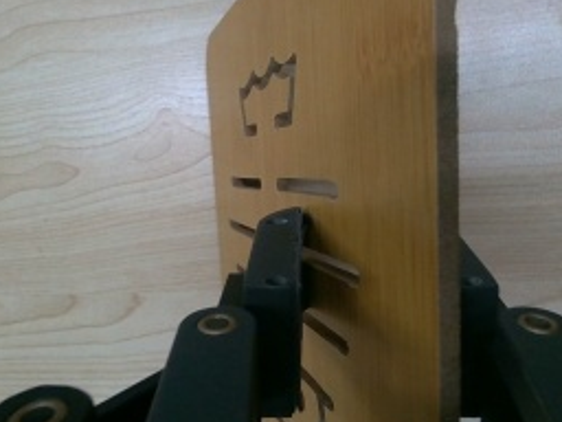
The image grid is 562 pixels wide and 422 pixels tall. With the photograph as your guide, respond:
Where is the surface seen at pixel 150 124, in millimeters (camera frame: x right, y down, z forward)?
(-53, -36, 200)

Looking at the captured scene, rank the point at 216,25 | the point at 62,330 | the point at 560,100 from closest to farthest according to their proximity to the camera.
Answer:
the point at 560,100 → the point at 216,25 → the point at 62,330

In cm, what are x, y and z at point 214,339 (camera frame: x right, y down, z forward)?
(-0.9, 1.8, 6.7)

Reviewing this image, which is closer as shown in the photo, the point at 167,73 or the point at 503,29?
the point at 503,29

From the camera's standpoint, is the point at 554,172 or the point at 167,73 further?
the point at 167,73

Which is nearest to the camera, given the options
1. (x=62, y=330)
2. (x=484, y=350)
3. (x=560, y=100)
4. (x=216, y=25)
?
(x=484, y=350)

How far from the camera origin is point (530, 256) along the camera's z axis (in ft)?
0.528

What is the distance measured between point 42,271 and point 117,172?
0.207 ft

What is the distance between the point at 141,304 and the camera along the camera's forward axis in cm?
21.2

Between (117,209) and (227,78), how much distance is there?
8.1cm

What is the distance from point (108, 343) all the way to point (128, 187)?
0.238ft

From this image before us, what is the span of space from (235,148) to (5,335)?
0.162 meters

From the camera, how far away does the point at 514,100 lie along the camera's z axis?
157mm

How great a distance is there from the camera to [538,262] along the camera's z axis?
16.0 cm

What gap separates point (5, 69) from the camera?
21.9 cm

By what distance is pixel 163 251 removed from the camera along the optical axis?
20.6 centimetres

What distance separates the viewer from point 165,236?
0.670 feet

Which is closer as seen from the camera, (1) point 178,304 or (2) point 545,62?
(2) point 545,62

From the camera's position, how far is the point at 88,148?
0.211m

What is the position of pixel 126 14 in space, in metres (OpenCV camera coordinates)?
(-0.062, -0.079, 0.198)

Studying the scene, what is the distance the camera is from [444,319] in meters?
0.061

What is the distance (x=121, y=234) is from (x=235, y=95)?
89 mm
